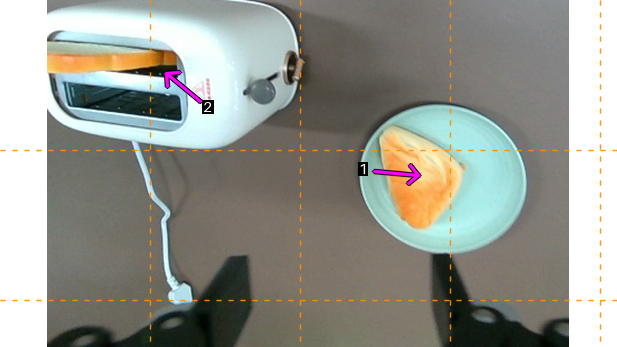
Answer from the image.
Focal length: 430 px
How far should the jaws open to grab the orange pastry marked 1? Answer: Approx. 4.2 inches
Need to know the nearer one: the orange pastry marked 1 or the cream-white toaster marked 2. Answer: The cream-white toaster
